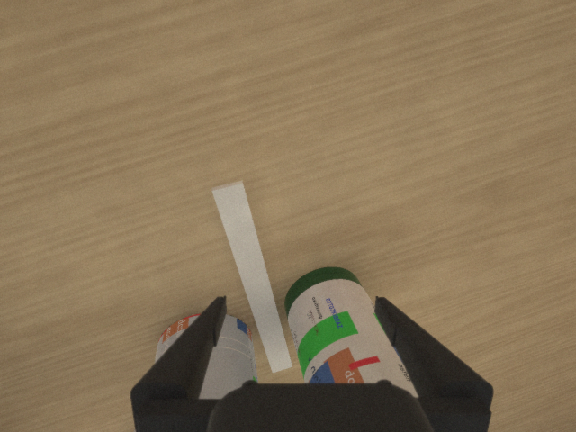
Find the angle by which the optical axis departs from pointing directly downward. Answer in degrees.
32
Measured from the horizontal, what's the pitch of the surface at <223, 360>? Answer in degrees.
90
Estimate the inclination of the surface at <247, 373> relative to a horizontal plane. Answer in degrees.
90
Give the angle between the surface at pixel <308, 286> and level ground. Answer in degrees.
89
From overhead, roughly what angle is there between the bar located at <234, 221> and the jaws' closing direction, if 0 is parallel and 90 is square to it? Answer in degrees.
79
